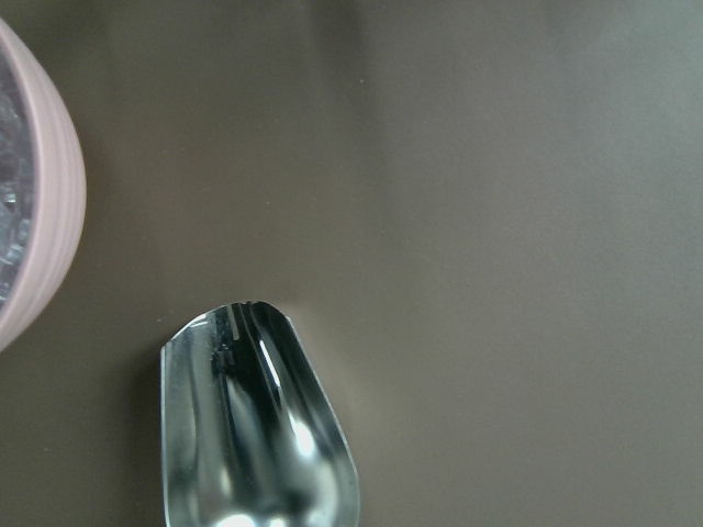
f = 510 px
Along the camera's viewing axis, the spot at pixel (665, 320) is 277 millimeters out.
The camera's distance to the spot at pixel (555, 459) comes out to 282 millimeters.
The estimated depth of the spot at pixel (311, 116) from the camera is 279 millimeters.
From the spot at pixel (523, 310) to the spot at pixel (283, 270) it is 133 millimeters.
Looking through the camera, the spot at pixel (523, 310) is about 278 millimeters away.
